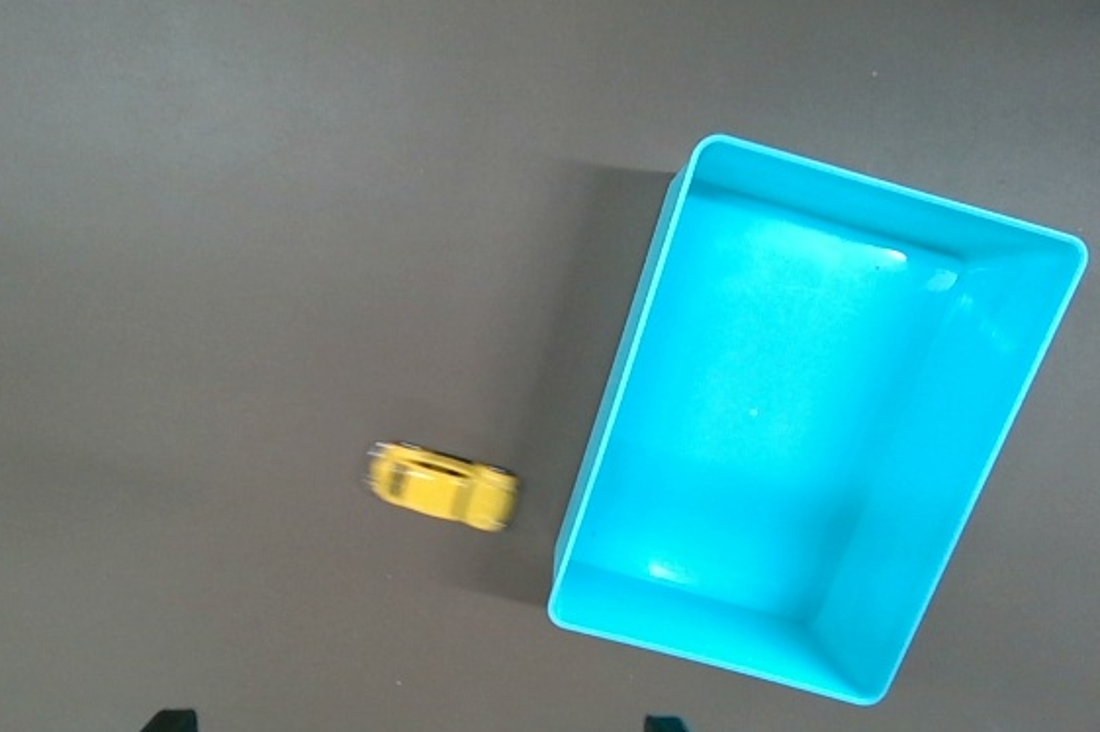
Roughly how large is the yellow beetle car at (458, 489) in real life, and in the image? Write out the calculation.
Actual size ≈ 11.6 cm
Opposite edges: (369, 466), (513, 504)
Size in pixels = √((513 - 369)² + (504 - 466)²) = 149 px
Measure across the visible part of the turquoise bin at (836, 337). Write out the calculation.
Actual size ≈ 24.1 cm
Opposite edges: (614, 367), (982, 483)
Size in pixels = √((982 - 614)² + (483 - 367)²) = 386 px
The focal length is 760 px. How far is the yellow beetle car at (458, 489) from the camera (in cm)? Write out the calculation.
Depth = focal length · actual size / size in pixels = 760 · 11.6 / 149 = 59.2 cm
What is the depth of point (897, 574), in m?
0.52
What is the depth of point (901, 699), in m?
0.62
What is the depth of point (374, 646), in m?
0.63
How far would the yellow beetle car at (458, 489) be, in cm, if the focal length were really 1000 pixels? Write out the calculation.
Depth = focal length · actual size / size in pixels = 1000 · 11.6 / 149 = 77.9 cm
